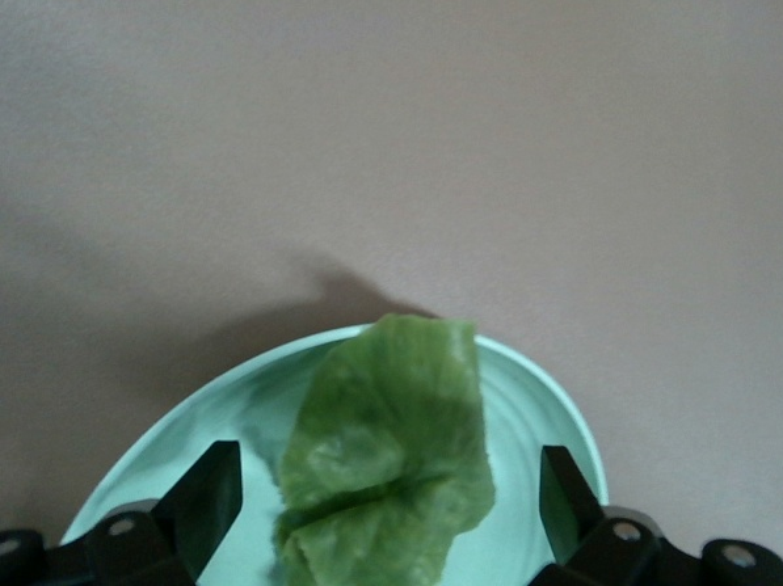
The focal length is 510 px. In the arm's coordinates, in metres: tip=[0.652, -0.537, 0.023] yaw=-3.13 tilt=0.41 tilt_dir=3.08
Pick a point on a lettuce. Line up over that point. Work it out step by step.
Lettuce: pixel (383, 473)
Spot straight below the gripper: (391, 468)
Error right in the image ≈ -0.002 m
Error up in the image ≈ -0.002 m
Image right, in the arm's axes = (cos(yaw), sin(yaw)) = (cos(-3.13), sin(-3.13)) = (-1.000, -0.012)
Image up, in the arm's axes = (-sin(yaw), cos(yaw)) = (0.012, -1.000)
Move = error right * image right + error up * image up = -0.002 * (-1.000, -0.012) + (-0.002) * (0.012, -1.000) = (0.002, 0.002) m
Target = tip + move = (0.652, -0.537) + (0.002, 0.002) = (0.654, -0.535) m
Distance to move = sqrt(0.002^2 + 0.002^2) = 0.003 m
Lined up already (within 0.02 m)? 0.003 < 0.02, so yes
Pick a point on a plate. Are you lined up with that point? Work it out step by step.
Plate: pixel (249, 405)
Spot straight below the gripper: (391, 468)
Error right in the image ≈ -0.041 m
Error up in the image ≈ 0.022 m
Image right, in the arm's axes = (cos(yaw), sin(yaw)) = (cos(-3.13), sin(-3.13)) = (-1.000, -0.012)
Image up, in the arm's axes = (-sin(yaw), cos(yaw)) = (0.012, -1.000)
Move = error right * image right + error up * image up = -0.041 * (-1.000, -0.012) + 0.022 * (0.012, -1.000) = (0.041, -0.022) m
Target = tip + move = (0.652, -0.537) + (0.041, -0.022) = (0.693, -0.559) m
Distance to move = sqrt(0.041^2 + (-0.022)^2) = 0.047 m
Lined up (within 0.02 m)? 0.047 >= 0.02, so no
